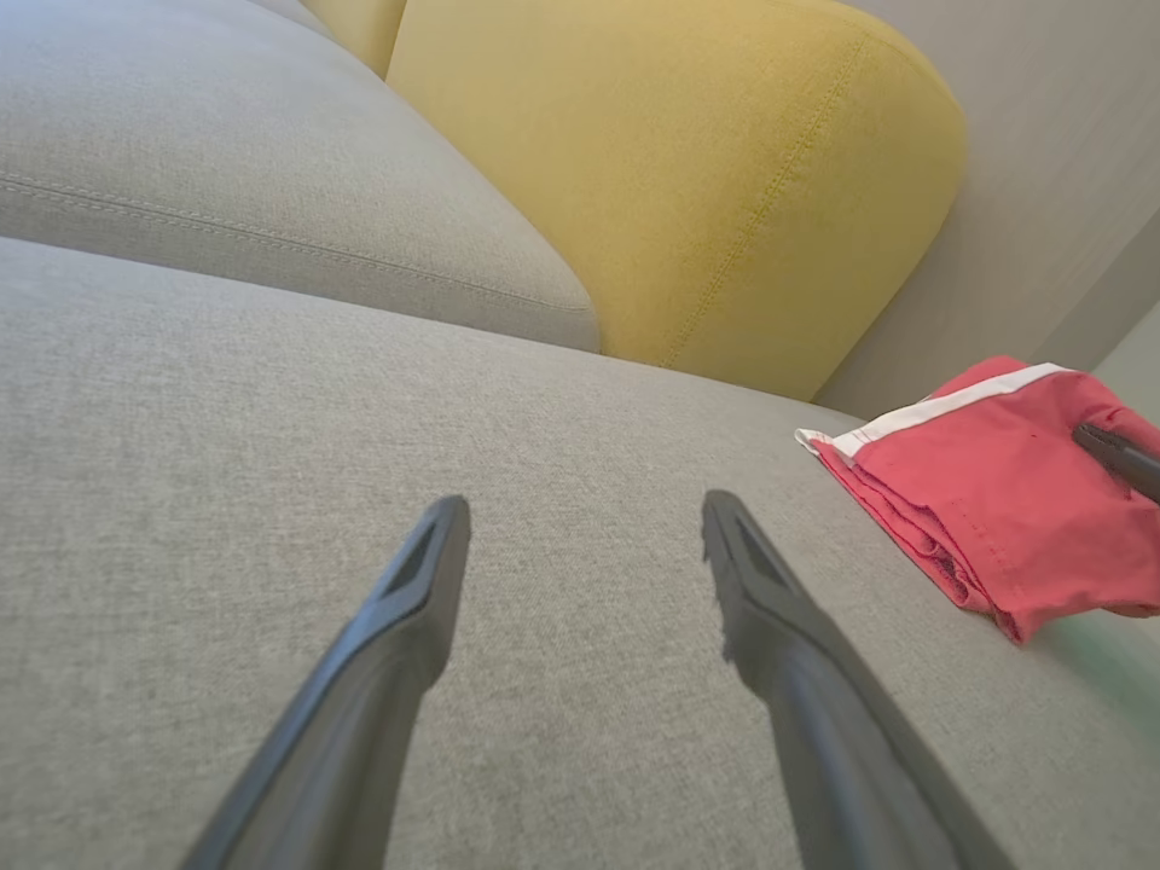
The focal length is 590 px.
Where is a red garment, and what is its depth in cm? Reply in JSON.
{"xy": [992, 508], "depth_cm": 30.3}
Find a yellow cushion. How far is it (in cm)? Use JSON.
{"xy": [678, 183], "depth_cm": 58.7}
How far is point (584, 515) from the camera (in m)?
0.202
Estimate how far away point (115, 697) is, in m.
0.099
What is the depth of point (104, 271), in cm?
21.1
